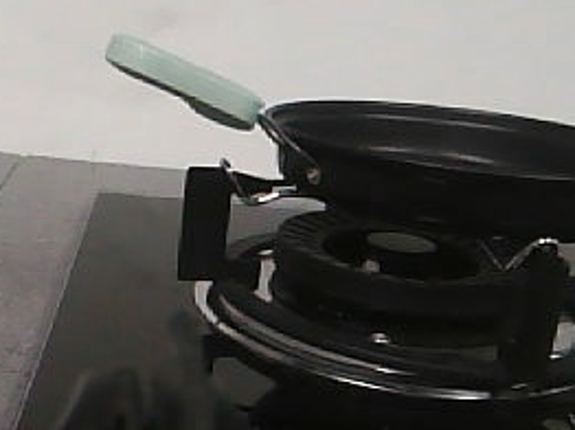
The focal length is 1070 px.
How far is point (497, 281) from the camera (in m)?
0.433
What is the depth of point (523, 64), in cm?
72.5
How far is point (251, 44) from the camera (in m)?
0.726
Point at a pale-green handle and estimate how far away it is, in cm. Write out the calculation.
Location: (220, 99)
Edges: (109, 49), (257, 115)
Size in pixels = sqrt((257 - 109)^2 + (115 - 49)^2) = 162 px
Real size ≈ 6.3 cm
Depth = focal length * real size / size in pixels = 1070 * 6.3 / 162 = 41.6 cm
